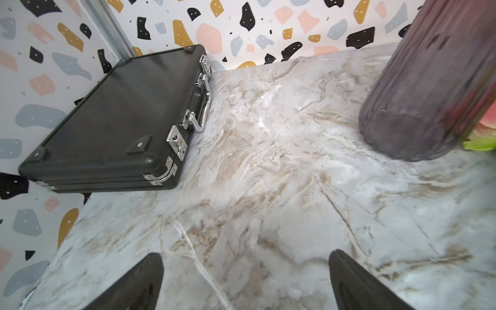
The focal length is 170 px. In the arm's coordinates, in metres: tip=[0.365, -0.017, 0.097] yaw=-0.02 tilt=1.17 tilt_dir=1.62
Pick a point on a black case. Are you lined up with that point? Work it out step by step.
Black case: at (116, 146)
Going straight down, the gripper lands at: (260, 283)
Offset right in the picture ≈ -0.165 m
Offset up in the picture ≈ 0.129 m
Picture right, in the arm's axes = (cos(yaw), sin(yaw)) = (cos(-0.02), sin(-0.02)) = (1.000, -0.020)
Picture up, in the arm's axes = (-sin(yaw), cos(yaw)) = (0.020, 1.000)
Move = offset right * picture right + offset up * picture up = -0.165 * (1.000, -0.020) + 0.129 * (0.020, 1.000) = (-0.162, 0.132) m
New position = tip + move = (0.365, -0.017) + (-0.162, 0.132) = (0.203, 0.115) m
Distance to move = sqrt((-0.162)^2 + 0.132^2) = 0.209 m
Lined up (within 0.02 m)? 0.209 >= 0.02, so no
